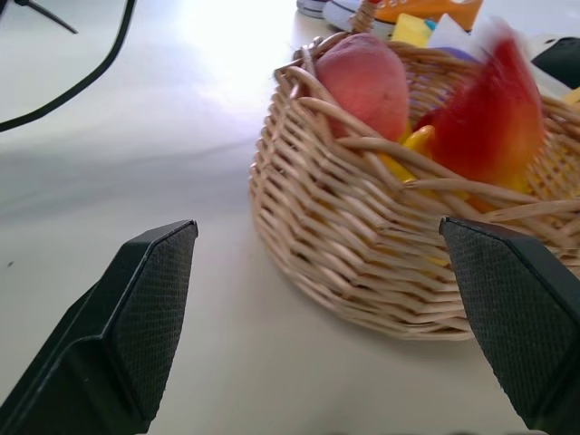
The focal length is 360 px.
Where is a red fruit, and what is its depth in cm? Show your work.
Location: (361, 72)
Opposite edges: (334, 46), (407, 119)
Size in the image = sqrt((407 - 334)^2 + (119 - 46)^2) = 103 px
Physical size: about 6.2 cm
Distance = focal length * physical size / size in the image = 360 * 6.2 / 103 = 21.7 cm
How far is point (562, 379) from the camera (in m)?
0.06
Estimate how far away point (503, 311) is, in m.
0.07
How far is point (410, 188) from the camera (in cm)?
13.8
